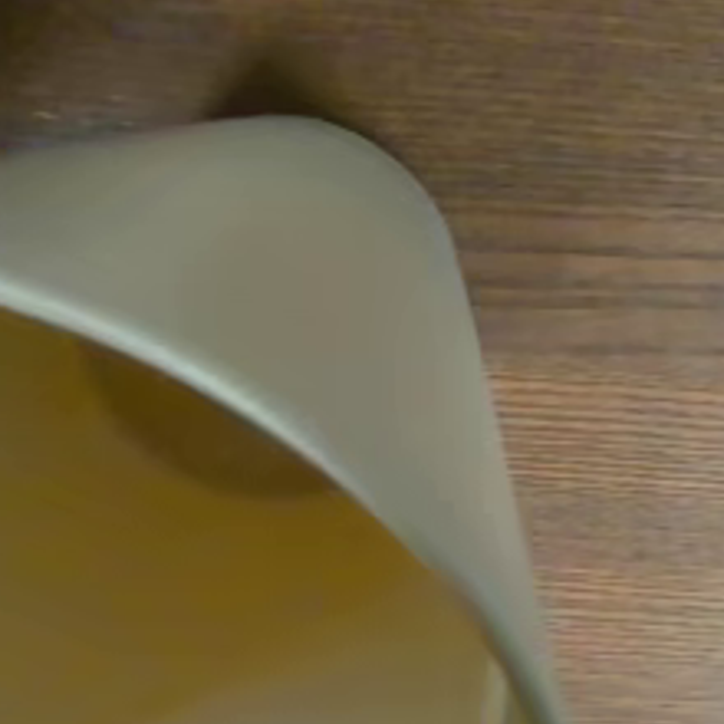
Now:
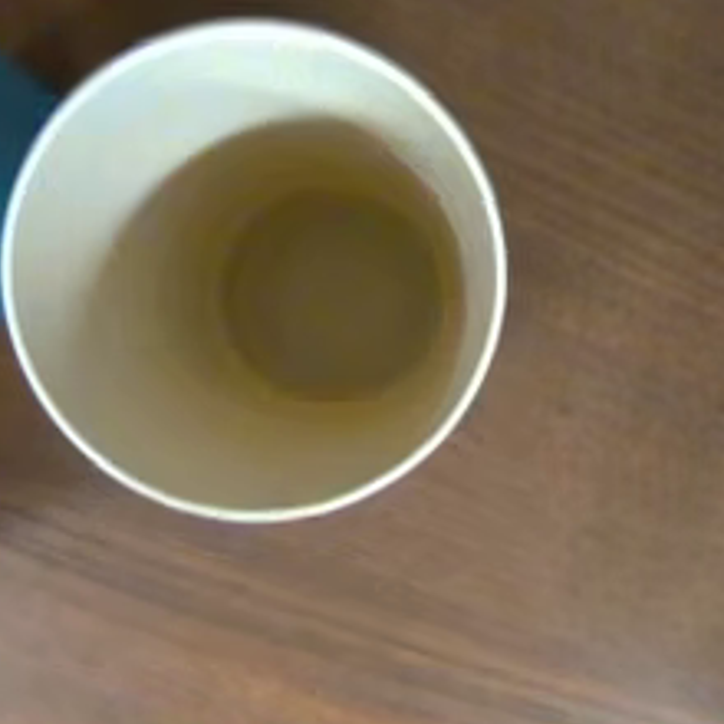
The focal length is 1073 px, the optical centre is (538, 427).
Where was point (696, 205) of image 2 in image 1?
out of view
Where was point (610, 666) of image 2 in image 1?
out of view
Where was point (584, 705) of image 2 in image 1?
out of view
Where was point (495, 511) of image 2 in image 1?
out of view
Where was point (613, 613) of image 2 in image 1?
out of view
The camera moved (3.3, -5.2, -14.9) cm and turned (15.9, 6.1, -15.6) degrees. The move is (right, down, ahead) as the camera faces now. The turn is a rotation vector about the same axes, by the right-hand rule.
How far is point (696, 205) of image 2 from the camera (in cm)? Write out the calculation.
In image 1: out of view, so can't triangulate
Depth by eye ≈ 37.0 cm
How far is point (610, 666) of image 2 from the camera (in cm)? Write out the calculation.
In image 1: out of view, so can't triangulate
Depth by eye ≈ 38.2 cm
